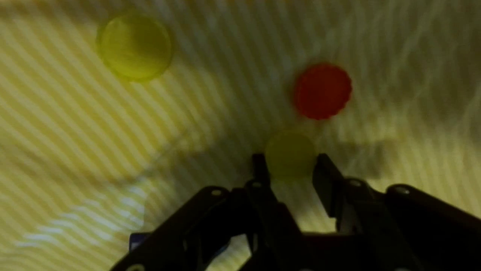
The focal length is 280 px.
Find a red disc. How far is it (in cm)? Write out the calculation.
Pixel: (323, 87)
Opposite edges: (315, 119), (330, 64)
Apparent span = sqrt((330 - 315)^2 + (119 - 64)^2) = 57 px
Actual span: about 3.0 cm
Distance = focal length * actual span / apparent span = 280 * 3.0 / 57 = 14.7 cm
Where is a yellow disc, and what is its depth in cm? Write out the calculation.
Pixel: (132, 38)
Opposite edges: (105, 63), (166, 29)
Apparent span = sqrt((166 - 105)^2 + (63 - 29)^2) = 70 px
Actual span: about 3.3 cm
Distance = focal length * actual span / apparent span = 280 * 3.3 / 70 = 13.2 cm
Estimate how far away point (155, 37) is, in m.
0.129
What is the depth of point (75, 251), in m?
0.175
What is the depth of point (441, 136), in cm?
17.1
